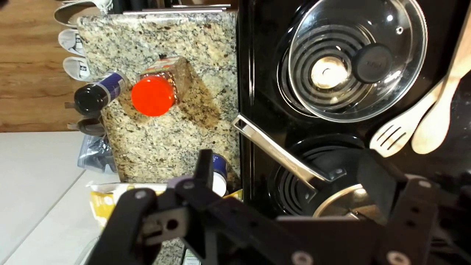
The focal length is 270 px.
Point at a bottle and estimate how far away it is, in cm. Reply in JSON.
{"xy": [159, 90], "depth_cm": 37.1}
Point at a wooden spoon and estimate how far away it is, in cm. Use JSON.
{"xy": [429, 136], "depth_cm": 49.1}
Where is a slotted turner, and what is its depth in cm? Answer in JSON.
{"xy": [390, 139], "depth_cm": 49.8}
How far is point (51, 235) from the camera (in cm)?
85.8
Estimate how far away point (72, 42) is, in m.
0.841
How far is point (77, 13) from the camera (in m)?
0.806
